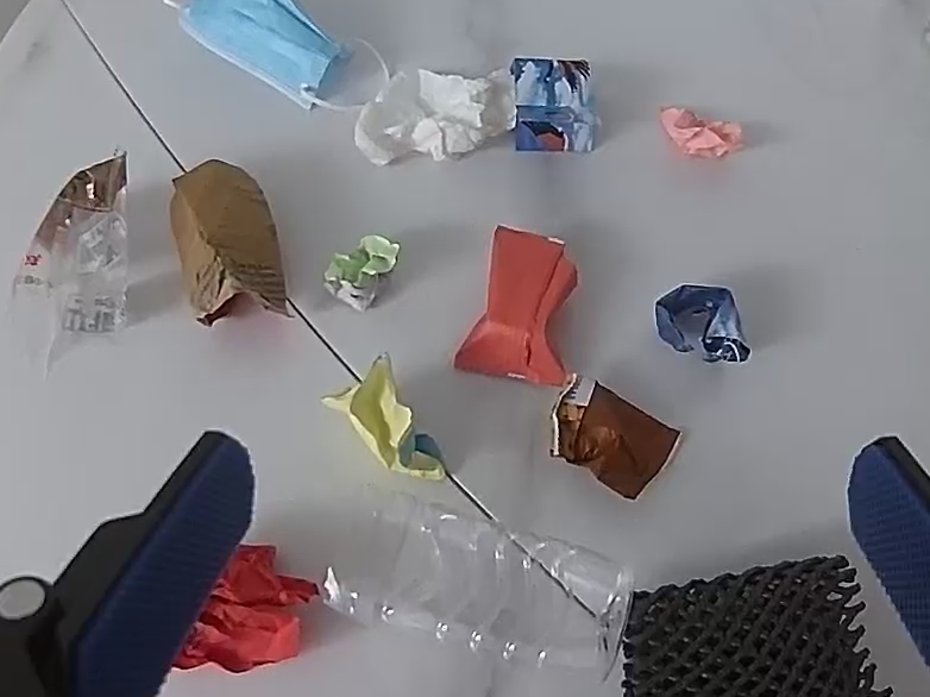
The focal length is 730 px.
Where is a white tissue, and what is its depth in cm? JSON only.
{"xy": [439, 115], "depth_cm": 44.5}
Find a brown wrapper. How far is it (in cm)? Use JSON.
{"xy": [220, 218], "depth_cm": 35.9}
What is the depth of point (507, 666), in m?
0.291
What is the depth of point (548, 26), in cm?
53.3
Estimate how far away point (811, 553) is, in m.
0.330
